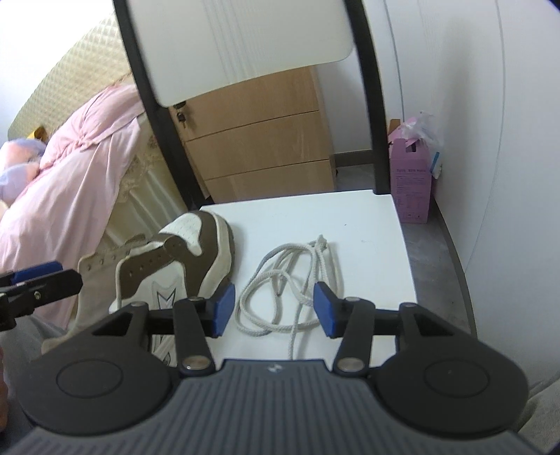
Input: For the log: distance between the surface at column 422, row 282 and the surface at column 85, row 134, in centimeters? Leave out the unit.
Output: 107
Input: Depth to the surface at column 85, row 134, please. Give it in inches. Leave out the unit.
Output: 24
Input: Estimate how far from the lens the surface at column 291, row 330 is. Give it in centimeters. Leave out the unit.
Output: 22
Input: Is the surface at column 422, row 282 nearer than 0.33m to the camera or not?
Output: No.
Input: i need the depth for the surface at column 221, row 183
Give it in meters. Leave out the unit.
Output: 0.82
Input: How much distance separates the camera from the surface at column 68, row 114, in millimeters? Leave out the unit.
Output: 1001
